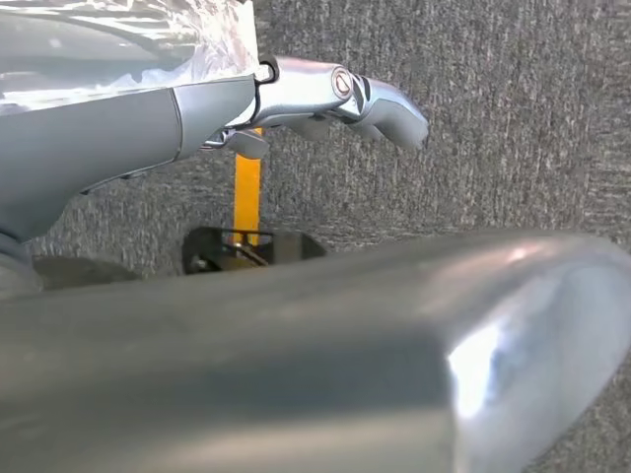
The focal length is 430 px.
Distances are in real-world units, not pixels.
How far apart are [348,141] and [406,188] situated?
9.9cm

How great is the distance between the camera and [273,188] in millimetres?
588

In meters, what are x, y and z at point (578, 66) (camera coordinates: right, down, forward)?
(0.317, -0.205, 0.513)

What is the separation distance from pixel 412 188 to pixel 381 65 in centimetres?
16.2

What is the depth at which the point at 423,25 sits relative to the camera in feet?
1.738

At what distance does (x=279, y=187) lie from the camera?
58.7 centimetres

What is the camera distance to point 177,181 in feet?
2.005

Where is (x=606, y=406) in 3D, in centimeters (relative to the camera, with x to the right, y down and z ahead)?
(38.8, 22.7, 56.3)

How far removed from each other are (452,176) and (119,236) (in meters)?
0.487

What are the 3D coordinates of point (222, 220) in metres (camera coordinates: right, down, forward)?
(-0.134, -0.023, 0.609)

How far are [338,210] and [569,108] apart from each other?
310 mm

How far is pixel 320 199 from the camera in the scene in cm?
58.1

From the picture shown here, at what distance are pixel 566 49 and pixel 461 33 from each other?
125 mm

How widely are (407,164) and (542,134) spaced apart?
6.59 inches

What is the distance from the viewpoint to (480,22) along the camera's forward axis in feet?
1.707

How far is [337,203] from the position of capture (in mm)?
578

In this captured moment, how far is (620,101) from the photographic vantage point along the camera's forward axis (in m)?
0.512

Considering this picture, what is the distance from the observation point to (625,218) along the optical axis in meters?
0.528
